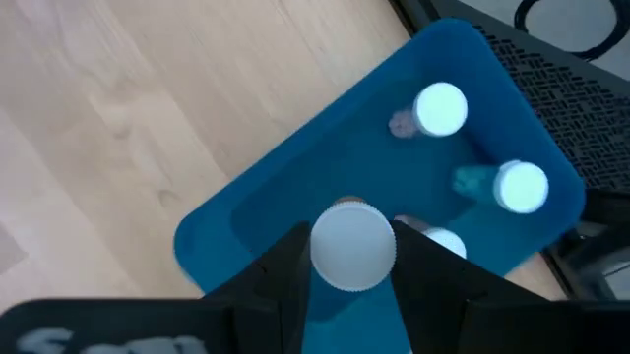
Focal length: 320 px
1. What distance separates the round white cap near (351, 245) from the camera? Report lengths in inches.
3.6 in
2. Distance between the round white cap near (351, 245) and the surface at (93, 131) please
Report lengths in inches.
8.1 in
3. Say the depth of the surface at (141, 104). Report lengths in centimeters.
21.1 cm
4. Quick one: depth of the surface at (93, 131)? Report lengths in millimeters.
210 mm
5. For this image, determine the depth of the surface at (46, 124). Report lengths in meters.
0.208 m
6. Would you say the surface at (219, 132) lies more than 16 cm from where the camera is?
Yes
